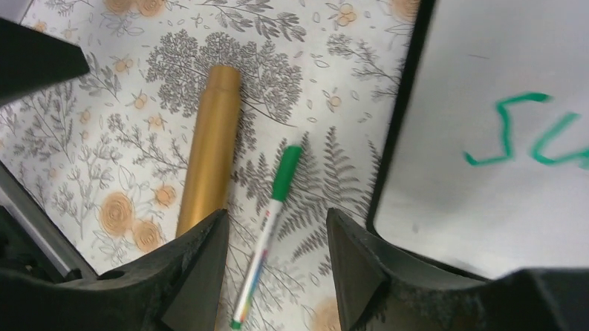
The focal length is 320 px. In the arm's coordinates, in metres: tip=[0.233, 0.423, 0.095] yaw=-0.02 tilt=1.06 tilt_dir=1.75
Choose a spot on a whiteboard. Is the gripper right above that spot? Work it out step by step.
Whiteboard: at (484, 202)
Spot straight below the gripper: (318, 219)
Gap right in the picture ~ 0.091 m
Gap up in the picture ~ 0.006 m
Picture right, in the arm's axes = (cos(yaw), sin(yaw)) = (cos(-0.02), sin(-0.02)) = (1.000, -0.020)
Picture up, in the arm's axes = (-sin(yaw), cos(yaw)) = (0.020, 1.000)
Move = gap right * picture right + gap up * picture up = 0.091 * (1.000, -0.020) + 0.006 * (0.020, 1.000) = (0.091, 0.004) m
New position = tip + move = (0.233, 0.423) + (0.091, 0.004) = (0.324, 0.427) m
Length of the move = sqrt(0.091**2 + 0.004**2) = 0.091 m
Lined up (within 0.02 m)? 0.091 >= 0.02, so no
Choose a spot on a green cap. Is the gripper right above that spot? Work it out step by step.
Green cap: at (292, 154)
Spot straight below the gripper: (318, 219)
Gap right in the picture ~ -0.016 m
Gap up in the picture ~ 0.047 m
Picture right, in the arm's axes = (cos(yaw), sin(yaw)) = (cos(-0.02), sin(-0.02)) = (1.000, -0.020)
Picture up, in the arm's axes = (-sin(yaw), cos(yaw)) = (0.020, 1.000)
Move = gap right * picture right + gap up * picture up = -0.016 * (1.000, -0.020) + 0.047 * (0.020, 1.000) = (-0.015, 0.047) m
New position = tip + move = (0.233, 0.423) + (-0.015, 0.047) = (0.218, 0.470) m
Length of the move = sqrt((-0.015)**2 + 0.047**2) = 0.049 m
Lined up (within 0.02 m)? 0.049 >= 0.02, so no
